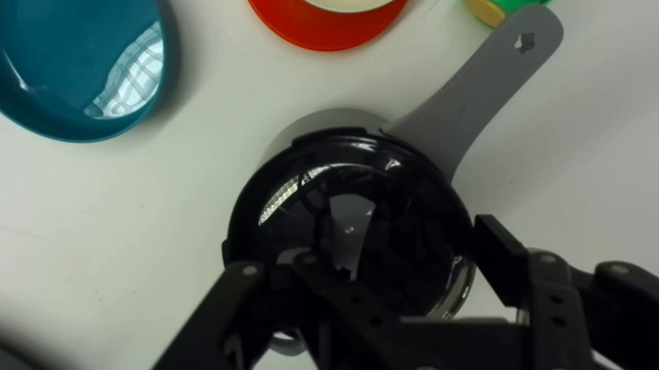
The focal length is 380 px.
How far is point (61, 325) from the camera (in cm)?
30.6
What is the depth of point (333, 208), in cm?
15.5
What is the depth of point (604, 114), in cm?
23.7
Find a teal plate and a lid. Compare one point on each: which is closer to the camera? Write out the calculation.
Teal plate: pixel (83, 49), depth ≈ 22.0 cm
Lid: pixel (348, 198), depth ≈ 15.6 cm
Depths: 15.6 < 22.0
Answer: lid
